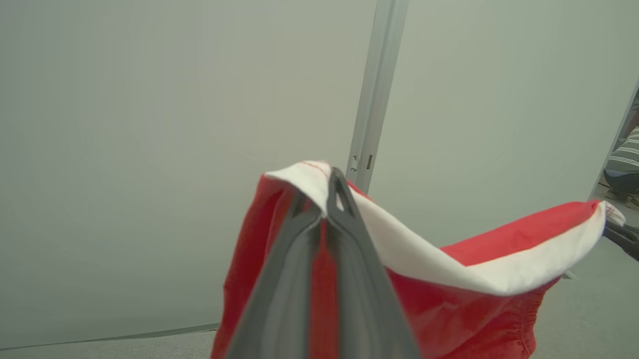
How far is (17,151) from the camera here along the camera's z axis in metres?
0.368

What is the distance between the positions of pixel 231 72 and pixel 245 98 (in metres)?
0.047

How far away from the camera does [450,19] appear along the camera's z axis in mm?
525

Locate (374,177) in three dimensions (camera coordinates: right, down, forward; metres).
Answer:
(0.122, -0.006, 0.617)

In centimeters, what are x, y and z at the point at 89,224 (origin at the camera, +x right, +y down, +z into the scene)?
(-38.7, 7.7, 44.5)

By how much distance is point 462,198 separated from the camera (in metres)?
0.733

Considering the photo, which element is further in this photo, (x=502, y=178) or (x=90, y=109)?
(x=502, y=178)

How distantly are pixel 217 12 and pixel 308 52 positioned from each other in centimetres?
15.6

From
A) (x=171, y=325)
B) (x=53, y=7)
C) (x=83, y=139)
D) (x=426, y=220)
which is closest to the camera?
(x=53, y=7)

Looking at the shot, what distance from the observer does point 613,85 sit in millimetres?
769

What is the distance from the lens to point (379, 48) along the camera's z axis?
50.0 centimetres

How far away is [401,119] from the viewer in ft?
1.913

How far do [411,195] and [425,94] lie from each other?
24.1cm

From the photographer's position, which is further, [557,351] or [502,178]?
[502,178]

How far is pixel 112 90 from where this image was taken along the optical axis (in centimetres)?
38.3

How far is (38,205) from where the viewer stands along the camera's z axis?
0.406m

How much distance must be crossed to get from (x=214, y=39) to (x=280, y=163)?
23.8cm
